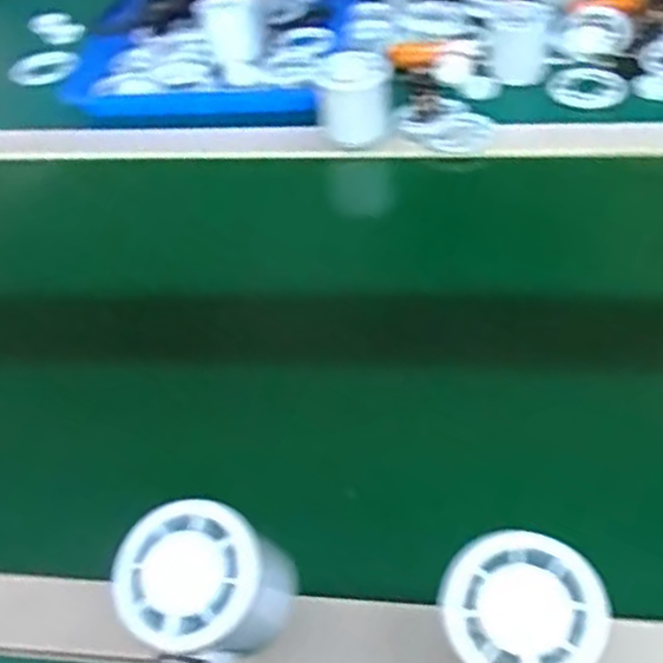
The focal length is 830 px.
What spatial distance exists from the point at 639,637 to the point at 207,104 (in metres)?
0.589

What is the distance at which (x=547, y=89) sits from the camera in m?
0.724

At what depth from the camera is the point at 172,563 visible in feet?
1.061

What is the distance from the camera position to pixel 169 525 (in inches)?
13.05

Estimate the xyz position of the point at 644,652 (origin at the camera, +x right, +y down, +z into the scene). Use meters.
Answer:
(0.150, 0.154, 0.383)

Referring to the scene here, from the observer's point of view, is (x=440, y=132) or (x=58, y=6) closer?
(x=440, y=132)

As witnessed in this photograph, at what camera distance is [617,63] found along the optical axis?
29.12 inches

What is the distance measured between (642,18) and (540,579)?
0.632 meters

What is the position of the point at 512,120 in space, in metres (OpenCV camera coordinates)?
(0.152, -0.176, 0.705)

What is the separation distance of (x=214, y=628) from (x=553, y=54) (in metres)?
0.630

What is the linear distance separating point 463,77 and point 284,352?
297 mm

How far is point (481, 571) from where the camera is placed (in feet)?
1.005

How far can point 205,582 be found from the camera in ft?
1.034

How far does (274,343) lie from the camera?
0.674 meters

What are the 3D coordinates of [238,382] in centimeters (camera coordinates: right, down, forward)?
(-7.7, 4.4, 70.0)

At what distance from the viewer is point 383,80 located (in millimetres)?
691

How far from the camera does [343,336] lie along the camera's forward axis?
67.9 centimetres

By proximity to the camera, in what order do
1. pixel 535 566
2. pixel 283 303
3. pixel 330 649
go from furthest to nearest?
pixel 283 303 → pixel 330 649 → pixel 535 566

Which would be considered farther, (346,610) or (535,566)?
(346,610)

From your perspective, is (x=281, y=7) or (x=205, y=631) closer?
(x=205, y=631)

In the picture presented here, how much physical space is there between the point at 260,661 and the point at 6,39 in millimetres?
762

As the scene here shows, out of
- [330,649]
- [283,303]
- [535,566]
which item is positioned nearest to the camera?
[535,566]

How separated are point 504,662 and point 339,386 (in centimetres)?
41.7
